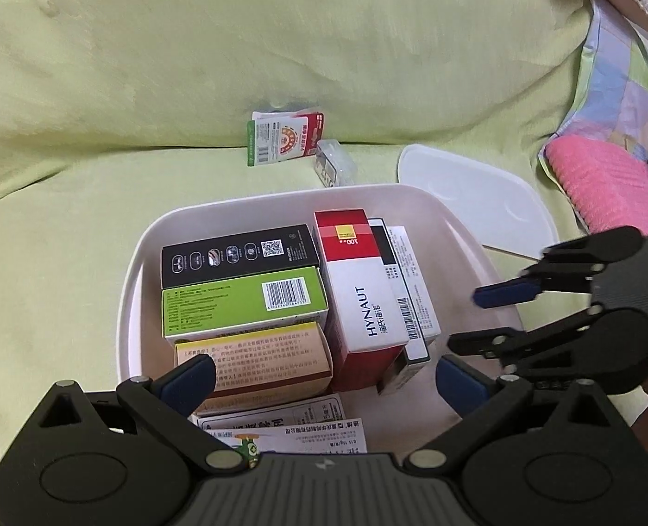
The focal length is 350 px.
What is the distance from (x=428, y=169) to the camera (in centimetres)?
54.5

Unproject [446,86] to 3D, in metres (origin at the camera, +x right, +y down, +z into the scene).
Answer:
(0.202, -0.296, 0.498)

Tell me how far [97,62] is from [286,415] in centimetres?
52.7

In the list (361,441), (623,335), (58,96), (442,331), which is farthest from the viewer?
(58,96)

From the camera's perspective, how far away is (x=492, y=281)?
0.269m

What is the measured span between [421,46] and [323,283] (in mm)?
410

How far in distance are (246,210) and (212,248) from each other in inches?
1.70

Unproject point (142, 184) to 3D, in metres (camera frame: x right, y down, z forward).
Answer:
(-0.279, -0.122, 0.473)

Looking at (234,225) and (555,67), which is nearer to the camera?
(234,225)

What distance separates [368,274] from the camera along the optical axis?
262 millimetres

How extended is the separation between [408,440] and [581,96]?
699 millimetres

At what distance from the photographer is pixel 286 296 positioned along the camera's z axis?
0.248 metres

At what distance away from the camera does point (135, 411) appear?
0.072m

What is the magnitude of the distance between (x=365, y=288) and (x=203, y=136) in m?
0.412

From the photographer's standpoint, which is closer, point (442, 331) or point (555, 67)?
point (442, 331)

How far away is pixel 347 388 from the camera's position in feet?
0.972

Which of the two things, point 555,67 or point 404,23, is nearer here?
point 404,23

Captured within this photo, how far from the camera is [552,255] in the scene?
210 mm

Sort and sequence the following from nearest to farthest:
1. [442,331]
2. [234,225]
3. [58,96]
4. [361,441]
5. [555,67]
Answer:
[361,441] < [234,225] < [442,331] < [58,96] < [555,67]

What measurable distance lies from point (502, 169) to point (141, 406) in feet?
2.282

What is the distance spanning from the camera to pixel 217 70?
16.56 inches

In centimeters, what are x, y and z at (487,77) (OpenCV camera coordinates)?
(28.0, -32.5, 49.0)

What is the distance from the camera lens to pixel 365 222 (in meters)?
0.294
